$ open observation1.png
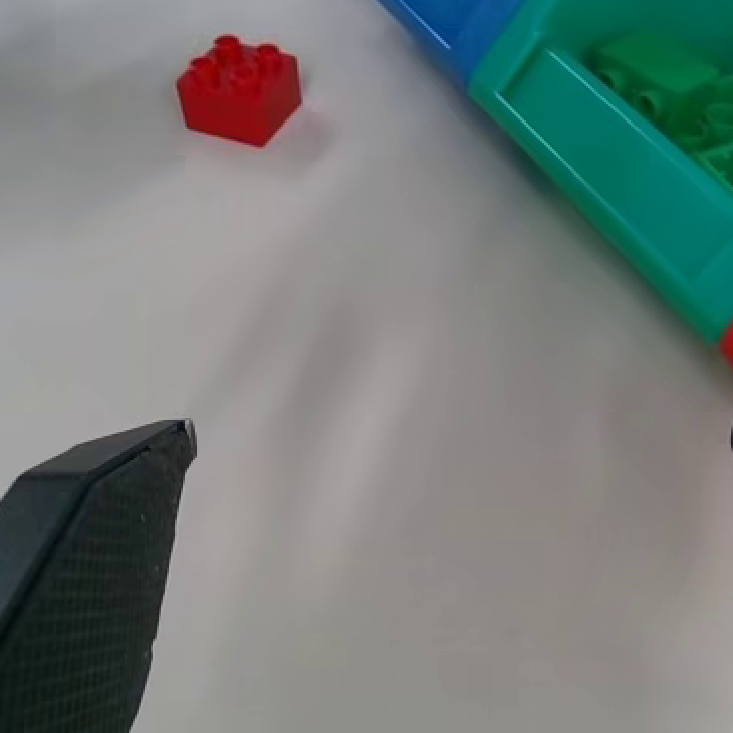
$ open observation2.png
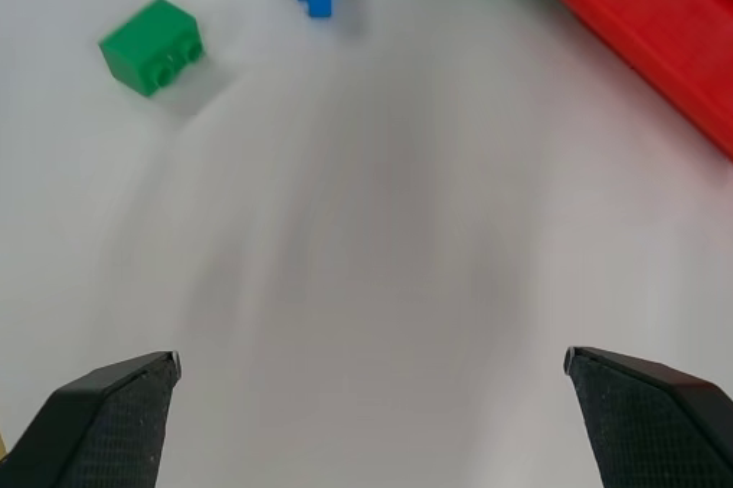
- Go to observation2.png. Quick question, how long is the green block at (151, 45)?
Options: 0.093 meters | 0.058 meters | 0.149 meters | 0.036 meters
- 0.036 meters
